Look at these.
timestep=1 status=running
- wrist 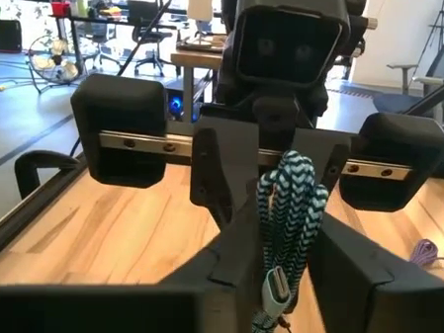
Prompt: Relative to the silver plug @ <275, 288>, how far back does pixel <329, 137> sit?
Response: 6.6 centimetres

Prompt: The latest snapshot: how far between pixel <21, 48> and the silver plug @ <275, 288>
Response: 483.6 centimetres

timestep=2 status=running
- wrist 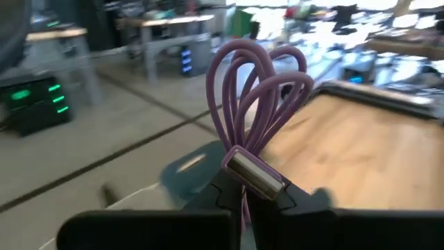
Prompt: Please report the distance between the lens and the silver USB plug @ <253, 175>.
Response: 7.1 centimetres

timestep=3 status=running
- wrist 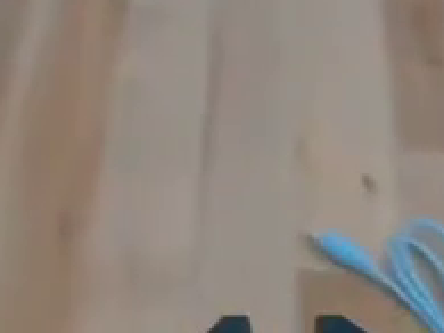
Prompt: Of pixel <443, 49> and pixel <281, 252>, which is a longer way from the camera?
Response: pixel <443, 49>

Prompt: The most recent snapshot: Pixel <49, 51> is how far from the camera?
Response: 34.4 centimetres

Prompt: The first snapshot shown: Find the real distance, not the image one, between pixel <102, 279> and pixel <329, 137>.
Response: 33.4 centimetres

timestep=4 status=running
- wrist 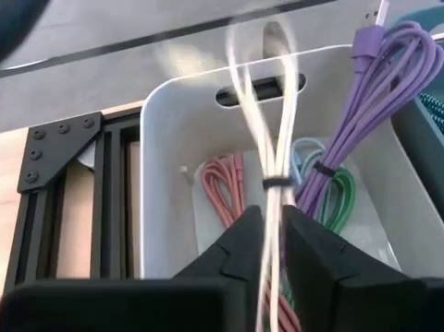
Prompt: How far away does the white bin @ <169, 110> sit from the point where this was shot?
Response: 18.2 centimetres

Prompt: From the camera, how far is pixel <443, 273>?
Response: 13.7 centimetres

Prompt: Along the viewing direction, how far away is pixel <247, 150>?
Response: 23.2 centimetres

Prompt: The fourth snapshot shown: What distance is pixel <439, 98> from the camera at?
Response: 22.5 centimetres

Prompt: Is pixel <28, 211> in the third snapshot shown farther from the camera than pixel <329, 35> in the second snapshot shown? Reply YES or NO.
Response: NO

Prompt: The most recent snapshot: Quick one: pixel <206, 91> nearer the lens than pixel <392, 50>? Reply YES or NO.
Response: NO

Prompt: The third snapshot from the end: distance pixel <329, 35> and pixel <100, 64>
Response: 417.4 centimetres

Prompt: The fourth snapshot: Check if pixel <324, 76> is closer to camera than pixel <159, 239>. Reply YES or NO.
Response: NO

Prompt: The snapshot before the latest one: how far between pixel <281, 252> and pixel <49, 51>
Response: 14.1 centimetres

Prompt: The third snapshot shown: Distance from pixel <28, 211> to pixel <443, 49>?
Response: 23.4 centimetres

